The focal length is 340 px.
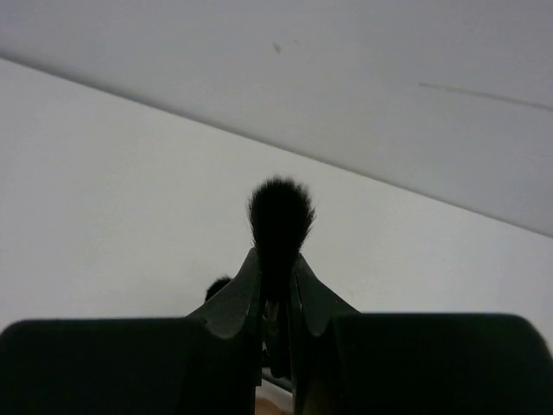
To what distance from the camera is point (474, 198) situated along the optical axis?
36.0cm

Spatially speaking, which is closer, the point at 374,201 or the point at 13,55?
the point at 374,201

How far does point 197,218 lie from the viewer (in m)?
0.38

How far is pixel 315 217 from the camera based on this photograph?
0.38 meters

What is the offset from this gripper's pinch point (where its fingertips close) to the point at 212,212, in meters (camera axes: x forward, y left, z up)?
(0.231, 0.076, 0.021)

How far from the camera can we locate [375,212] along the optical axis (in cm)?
37.8

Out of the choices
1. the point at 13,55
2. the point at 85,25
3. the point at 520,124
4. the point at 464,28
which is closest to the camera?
the point at 464,28

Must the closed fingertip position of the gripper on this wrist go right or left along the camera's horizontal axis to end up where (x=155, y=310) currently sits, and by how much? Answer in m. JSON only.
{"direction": "left", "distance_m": 0.120}

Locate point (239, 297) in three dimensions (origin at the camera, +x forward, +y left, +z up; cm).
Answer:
(9.4, 1.2, -2.4)

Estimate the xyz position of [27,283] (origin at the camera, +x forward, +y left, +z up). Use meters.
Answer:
(0.338, 0.258, -0.072)

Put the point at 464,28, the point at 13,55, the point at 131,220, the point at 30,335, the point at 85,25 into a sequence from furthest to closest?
the point at 13,55 → the point at 85,25 → the point at 131,220 → the point at 464,28 → the point at 30,335

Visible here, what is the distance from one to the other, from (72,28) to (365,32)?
0.37 m

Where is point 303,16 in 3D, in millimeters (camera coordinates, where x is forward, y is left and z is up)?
(282, -17, 163)

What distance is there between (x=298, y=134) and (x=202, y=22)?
5.96 inches

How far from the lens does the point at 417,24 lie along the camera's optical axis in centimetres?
24.9

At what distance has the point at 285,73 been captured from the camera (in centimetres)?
33.6

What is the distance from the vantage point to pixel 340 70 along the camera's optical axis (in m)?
0.31

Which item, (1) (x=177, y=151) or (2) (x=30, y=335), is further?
(1) (x=177, y=151)

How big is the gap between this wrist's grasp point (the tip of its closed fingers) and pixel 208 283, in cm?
20.8

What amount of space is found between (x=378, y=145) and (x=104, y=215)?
310 millimetres

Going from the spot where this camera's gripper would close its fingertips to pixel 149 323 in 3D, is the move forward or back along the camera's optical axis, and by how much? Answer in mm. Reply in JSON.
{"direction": "back", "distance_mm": 115}

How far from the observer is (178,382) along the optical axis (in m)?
0.04

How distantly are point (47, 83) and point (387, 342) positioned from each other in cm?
61.2

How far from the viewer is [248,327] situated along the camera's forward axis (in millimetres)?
76

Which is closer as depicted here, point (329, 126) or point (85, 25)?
point (329, 126)

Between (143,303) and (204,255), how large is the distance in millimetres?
74

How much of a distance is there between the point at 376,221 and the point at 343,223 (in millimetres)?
36
